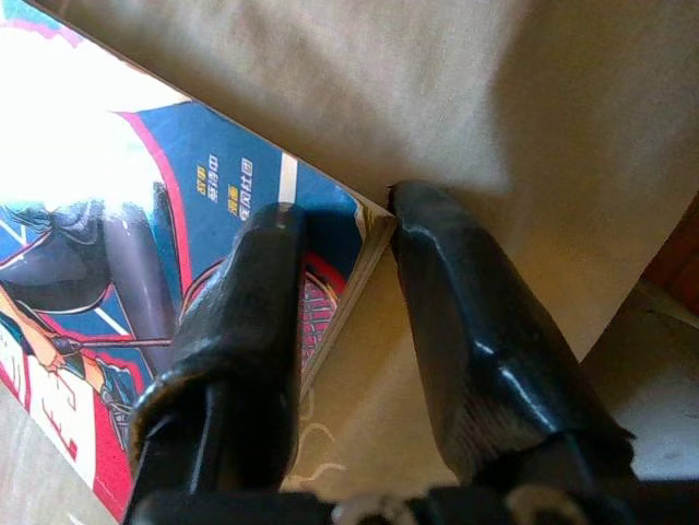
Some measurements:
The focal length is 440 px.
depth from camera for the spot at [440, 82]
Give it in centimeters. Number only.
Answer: 9.4
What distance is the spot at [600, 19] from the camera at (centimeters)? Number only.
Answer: 8.2
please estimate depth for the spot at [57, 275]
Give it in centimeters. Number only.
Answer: 14.1
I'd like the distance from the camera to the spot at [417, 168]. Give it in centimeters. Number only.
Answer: 9.9
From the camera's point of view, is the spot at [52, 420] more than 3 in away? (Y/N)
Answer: Y
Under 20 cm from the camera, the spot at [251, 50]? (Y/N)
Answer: Y
